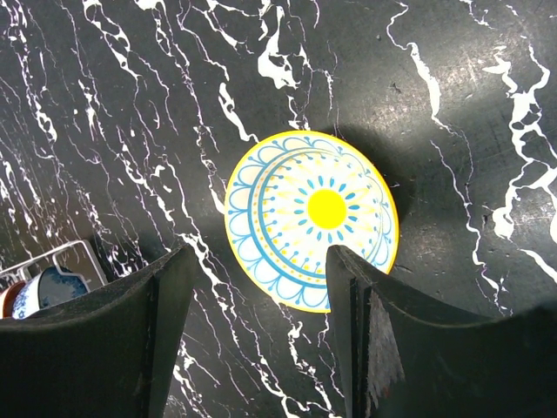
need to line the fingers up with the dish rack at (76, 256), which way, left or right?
left
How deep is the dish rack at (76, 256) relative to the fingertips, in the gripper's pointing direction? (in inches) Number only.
6.5
